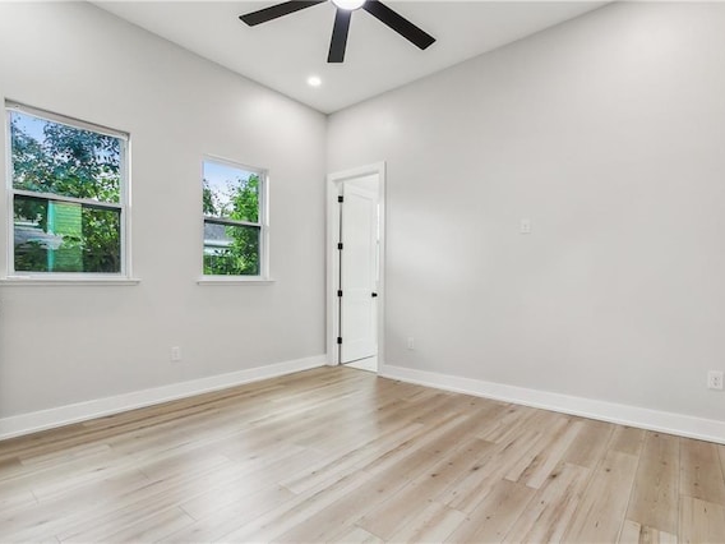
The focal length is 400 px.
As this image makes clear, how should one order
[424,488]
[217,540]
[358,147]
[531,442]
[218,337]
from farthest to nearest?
[358,147], [218,337], [531,442], [424,488], [217,540]

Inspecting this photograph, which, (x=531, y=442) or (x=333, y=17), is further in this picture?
(x=333, y=17)

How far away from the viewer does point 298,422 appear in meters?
3.05

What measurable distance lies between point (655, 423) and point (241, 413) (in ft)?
10.3

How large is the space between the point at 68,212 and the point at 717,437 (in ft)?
16.1

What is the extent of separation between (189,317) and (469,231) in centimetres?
277

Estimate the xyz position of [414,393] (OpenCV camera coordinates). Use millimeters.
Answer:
(492, 1162, 3813)

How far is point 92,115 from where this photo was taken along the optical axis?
10.2ft

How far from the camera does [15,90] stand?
278 cm

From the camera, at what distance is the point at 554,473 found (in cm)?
227

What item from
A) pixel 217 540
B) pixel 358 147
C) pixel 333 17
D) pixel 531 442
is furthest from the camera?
pixel 358 147

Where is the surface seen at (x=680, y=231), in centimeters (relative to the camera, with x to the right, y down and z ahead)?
(226, -29, 283)

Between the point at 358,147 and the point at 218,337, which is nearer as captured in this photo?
the point at 218,337

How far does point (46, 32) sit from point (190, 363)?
280cm

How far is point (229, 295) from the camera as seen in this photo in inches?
159

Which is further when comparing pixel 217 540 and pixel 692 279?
pixel 692 279

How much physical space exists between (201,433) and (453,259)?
8.74ft

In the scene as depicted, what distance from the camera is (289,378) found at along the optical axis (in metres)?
4.35

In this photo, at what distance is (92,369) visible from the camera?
311 cm

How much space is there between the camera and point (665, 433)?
2844 millimetres

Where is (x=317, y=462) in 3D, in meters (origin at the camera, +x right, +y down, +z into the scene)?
(-0.27, 1.13, 2.38)

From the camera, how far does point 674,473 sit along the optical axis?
2.27 metres

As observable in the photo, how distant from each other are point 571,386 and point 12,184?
4.47 meters
